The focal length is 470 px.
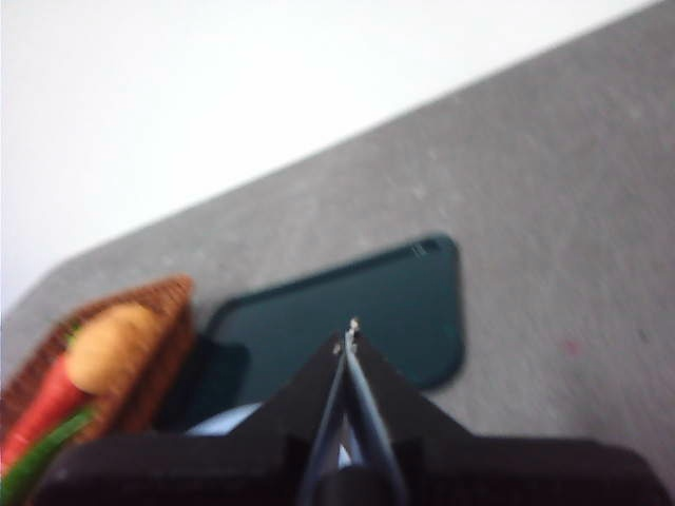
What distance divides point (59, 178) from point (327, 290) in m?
0.675

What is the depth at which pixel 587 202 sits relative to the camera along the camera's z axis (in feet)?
1.219

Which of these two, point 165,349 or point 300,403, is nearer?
point 300,403

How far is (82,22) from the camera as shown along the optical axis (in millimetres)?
699

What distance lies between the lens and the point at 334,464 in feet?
0.359

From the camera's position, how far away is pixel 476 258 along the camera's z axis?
1.253ft

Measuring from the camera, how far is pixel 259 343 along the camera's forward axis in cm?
42.3

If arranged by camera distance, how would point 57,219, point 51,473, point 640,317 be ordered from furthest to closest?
point 57,219 → point 640,317 → point 51,473

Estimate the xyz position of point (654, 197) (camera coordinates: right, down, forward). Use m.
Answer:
(0.221, -0.039, 0.342)

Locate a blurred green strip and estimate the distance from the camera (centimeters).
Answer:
[42, 454], 39.0 centimeters

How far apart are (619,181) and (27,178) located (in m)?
0.937

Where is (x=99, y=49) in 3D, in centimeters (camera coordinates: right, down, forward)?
(-37.1, -30.5, 71.9)

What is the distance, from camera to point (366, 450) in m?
0.097

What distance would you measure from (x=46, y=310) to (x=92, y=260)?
13.8 cm

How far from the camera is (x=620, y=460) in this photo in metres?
0.055

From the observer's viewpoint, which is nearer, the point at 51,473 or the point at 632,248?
the point at 51,473

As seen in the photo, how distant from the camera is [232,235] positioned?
0.668m

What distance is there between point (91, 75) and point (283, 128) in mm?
307

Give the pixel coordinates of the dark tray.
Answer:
(349, 316)
